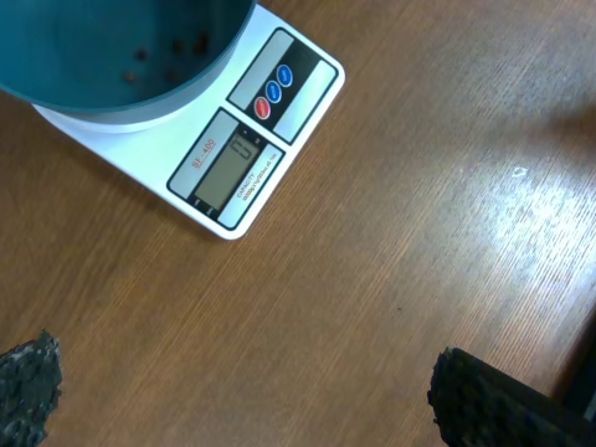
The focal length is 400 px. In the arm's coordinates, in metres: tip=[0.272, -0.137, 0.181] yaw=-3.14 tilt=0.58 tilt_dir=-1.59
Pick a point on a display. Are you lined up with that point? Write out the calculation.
Display: at (240, 154)
Going straight down, the gripper lands at: (247, 306)
Offset right in the picture ≈ -0.007 m
Offset up in the picture ≈ 0.105 m
Picture right, in the arm's axes = (cos(yaw), sin(yaw)) = (cos(-3.14), sin(-3.14)) = (-1.000, -0.002)
Picture up, in the arm's axes = (-sin(yaw), cos(yaw)) = (0.002, -1.000)
Move = offset right × picture right + offset up × picture up = -0.007 × (-1.000, -0.002) + 0.105 × (0.002, -1.000) = (0.007, -0.105) m
Target = tip + move = (0.272, -0.137) + (0.007, -0.105) = (0.279, -0.242) m
Distance to move = √(0.007² + (-0.105)²) = 0.105 m
Lined up (within 0.02 m)? 0.105 ≥ 0.02, so no
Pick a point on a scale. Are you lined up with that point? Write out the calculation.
Scale: at (215, 154)
Going straight down, the gripper lands at: (247, 306)
Offset right in the picture ≈ -0.024 m
Offset up in the picture ≈ 0.104 m
Picture right, in the arm's axes = (cos(yaw), sin(yaw)) = (cos(-3.14), sin(-3.14)) = (-1.000, -0.002)
Picture up, in the arm's axes = (-sin(yaw), cos(yaw)) = (0.002, -1.000)
Move = offset right × picture right + offset up × picture up = -0.024 × (-1.000, -0.002) + 0.104 × (0.002, -1.000) = (0.024, -0.104) m
Target = tip + move = (0.272, -0.137) + (0.024, -0.104) = (0.296, -0.241) m
Distance to move = √(0.024² + (-0.104)²) = 0.107 m
Lined up (within 0.02 m)? 0.107 ≥ 0.02, so no
